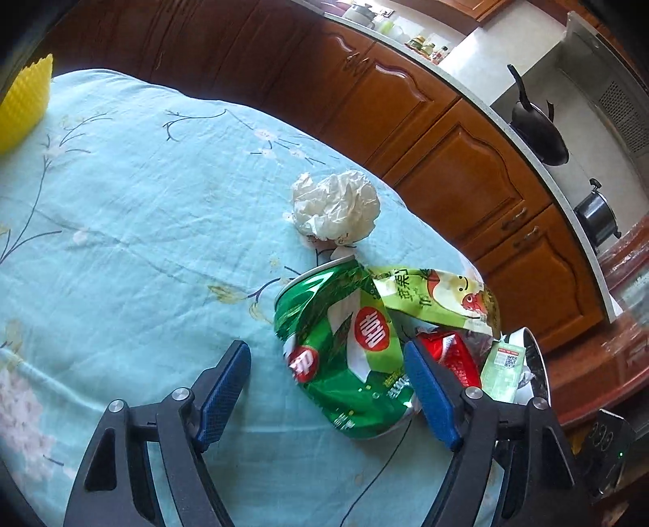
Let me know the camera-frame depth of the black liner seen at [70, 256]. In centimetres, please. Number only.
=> Black liner not visible.
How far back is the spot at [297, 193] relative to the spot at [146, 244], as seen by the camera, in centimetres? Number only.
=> 7.3
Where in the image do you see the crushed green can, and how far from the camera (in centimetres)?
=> [344, 344], 13.8 centimetres
